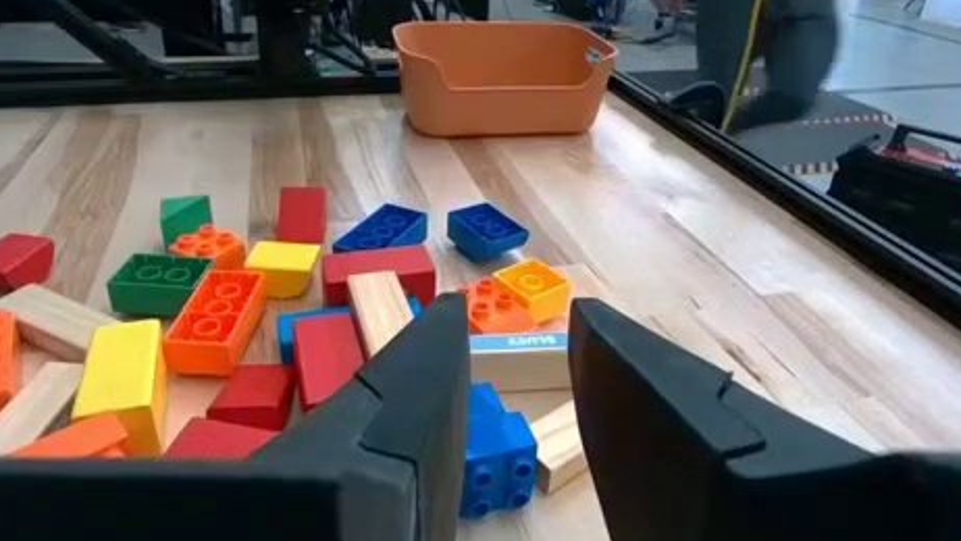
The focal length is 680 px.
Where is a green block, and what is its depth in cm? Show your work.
Position in the image: (150, 286)
Edge pixels: (109, 285), (196, 285)
Size in the image = 196 - 109 = 87 px
Actual size ≈ 4.5 cm
Distance from the camera = focal length × actual size / size in the image = 680 × 4.5 / 87 = 35.2 cm
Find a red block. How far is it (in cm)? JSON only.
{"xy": [13, 265], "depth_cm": 37.2}
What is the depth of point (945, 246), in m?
1.89
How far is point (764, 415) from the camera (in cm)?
6.7
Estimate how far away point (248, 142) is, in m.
0.60
